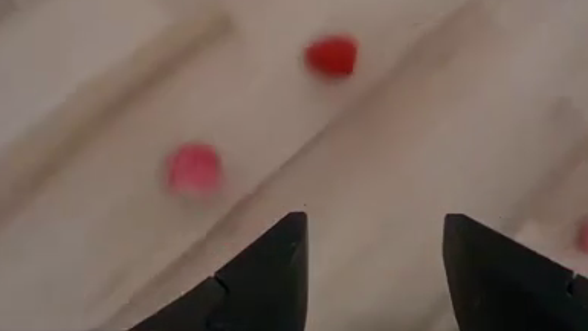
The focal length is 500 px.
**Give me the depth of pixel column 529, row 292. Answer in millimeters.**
68 millimetres

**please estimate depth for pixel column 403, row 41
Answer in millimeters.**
294 millimetres

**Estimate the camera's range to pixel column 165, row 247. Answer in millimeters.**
260 millimetres

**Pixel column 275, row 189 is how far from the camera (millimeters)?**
274 millimetres

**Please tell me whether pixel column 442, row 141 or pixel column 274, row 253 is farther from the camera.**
Pixel column 442, row 141

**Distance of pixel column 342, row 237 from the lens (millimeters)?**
286 millimetres

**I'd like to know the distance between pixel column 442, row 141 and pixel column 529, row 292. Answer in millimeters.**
245 millimetres

